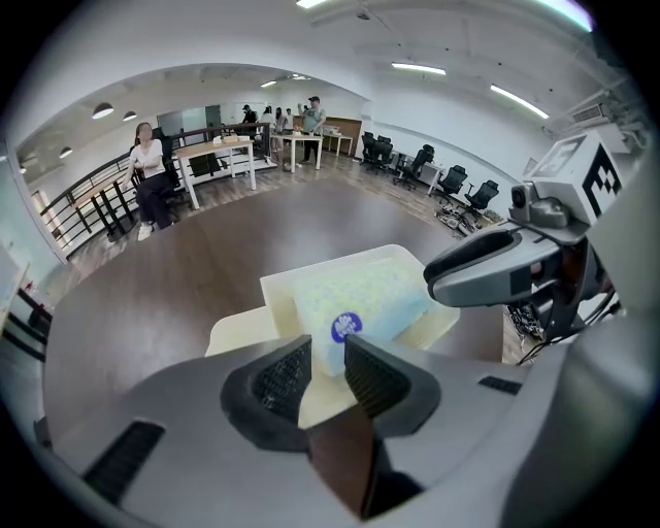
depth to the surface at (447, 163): 3.32 m.
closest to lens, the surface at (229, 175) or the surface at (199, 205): The surface at (199, 205).
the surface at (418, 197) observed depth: 3.25 m.
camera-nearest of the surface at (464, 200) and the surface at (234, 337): The surface at (234, 337).
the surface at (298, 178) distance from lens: 2.73 m.
